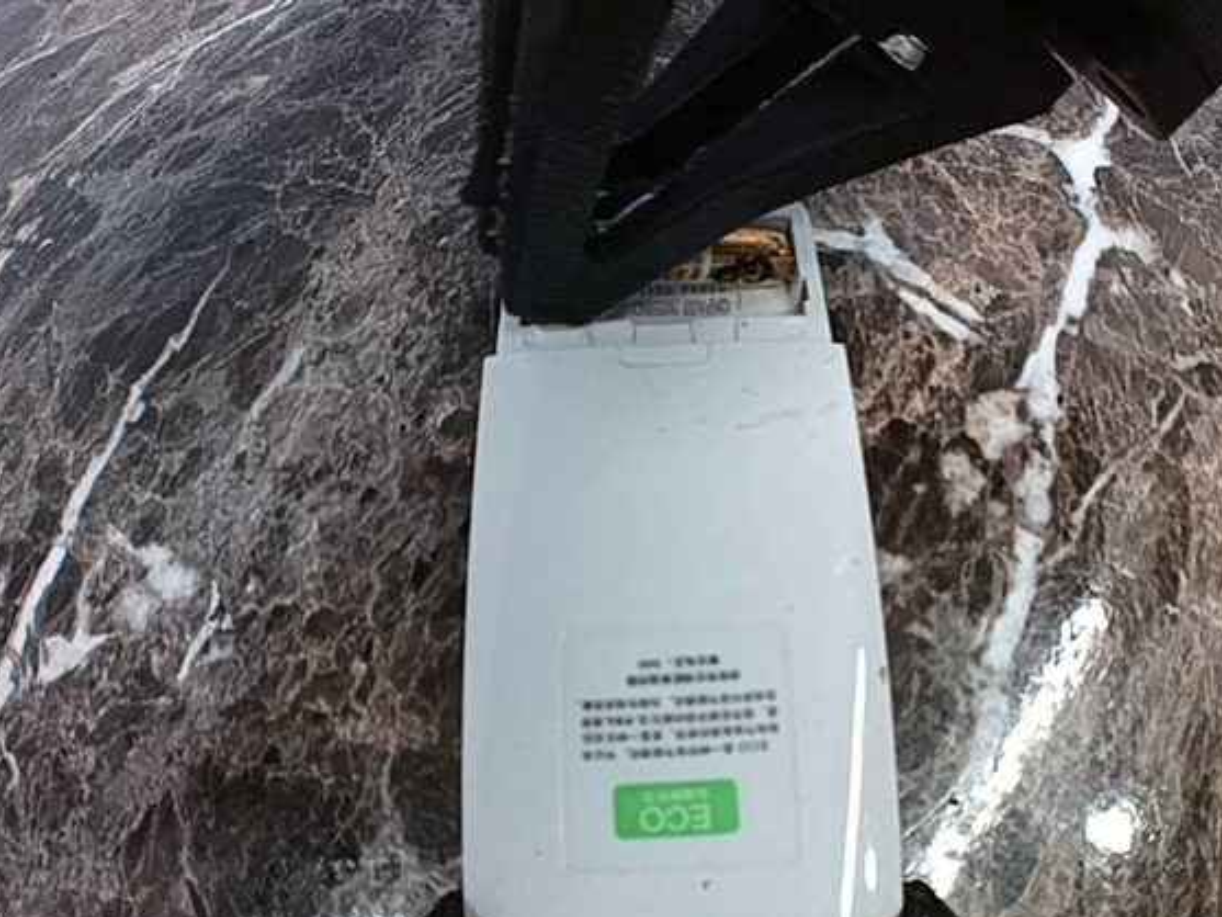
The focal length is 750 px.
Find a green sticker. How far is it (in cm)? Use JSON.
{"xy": [652, 810], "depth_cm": 8.6}
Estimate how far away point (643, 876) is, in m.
0.083
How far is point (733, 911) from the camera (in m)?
0.081
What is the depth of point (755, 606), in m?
0.094
